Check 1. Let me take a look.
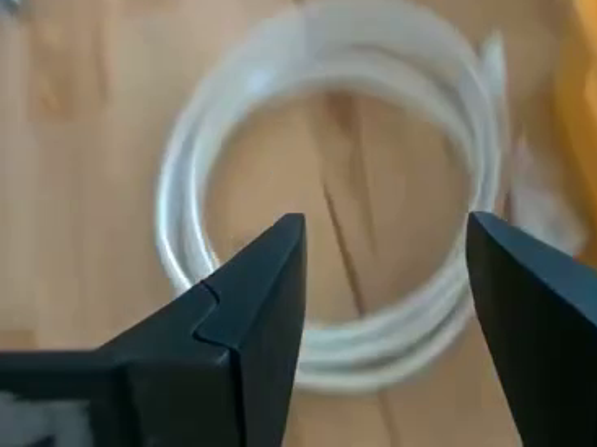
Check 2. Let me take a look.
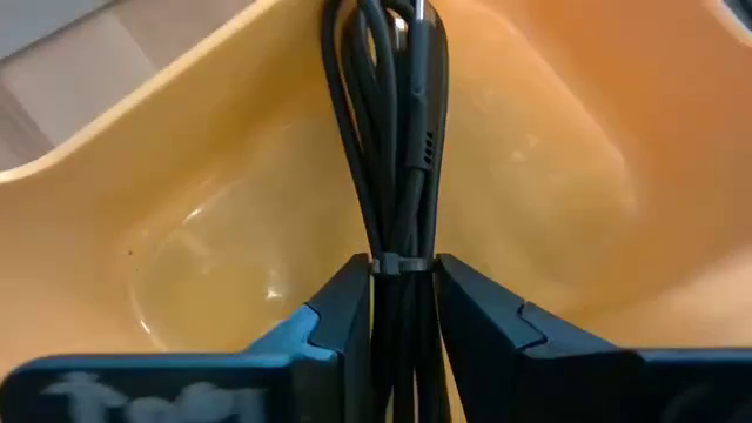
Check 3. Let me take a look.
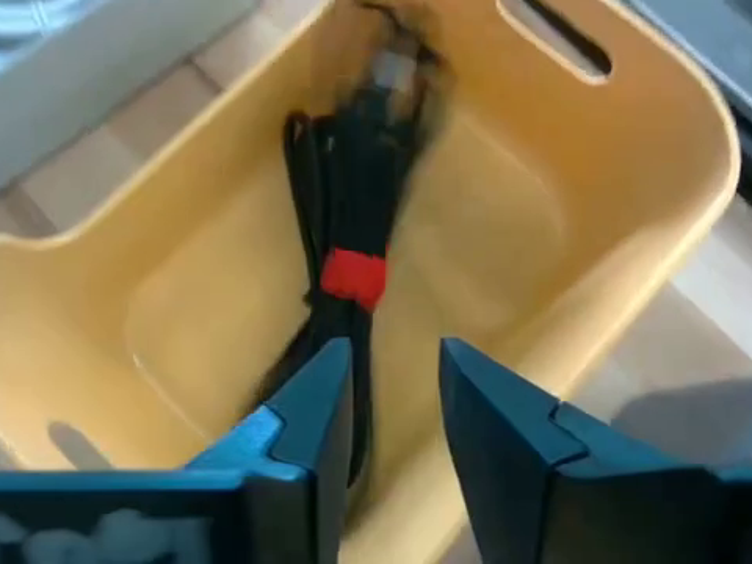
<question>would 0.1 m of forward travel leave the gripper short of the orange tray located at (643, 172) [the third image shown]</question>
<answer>No</answer>
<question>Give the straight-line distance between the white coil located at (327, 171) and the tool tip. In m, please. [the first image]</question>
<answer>0.121</answer>
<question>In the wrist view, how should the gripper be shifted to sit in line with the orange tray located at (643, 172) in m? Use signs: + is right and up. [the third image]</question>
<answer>0.084, 0.031</answer>
